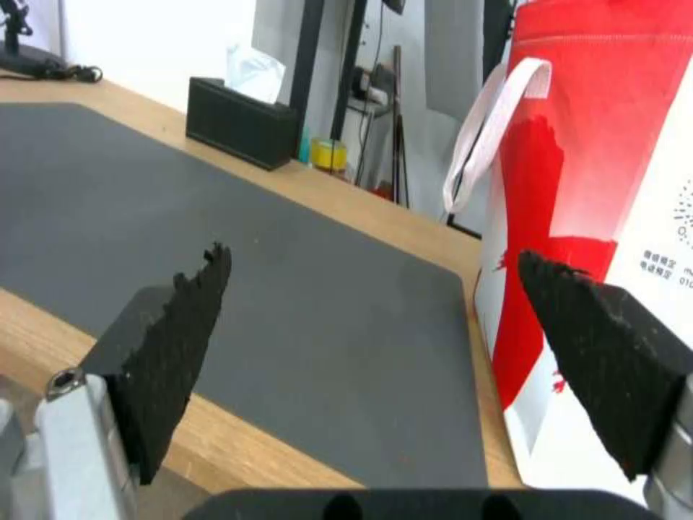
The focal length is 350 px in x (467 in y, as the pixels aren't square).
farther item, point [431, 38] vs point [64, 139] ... Point [431, 38].
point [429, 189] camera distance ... 304 cm.
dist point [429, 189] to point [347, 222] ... 254 cm.
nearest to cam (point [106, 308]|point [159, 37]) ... Point [106, 308].
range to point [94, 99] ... 76 cm.
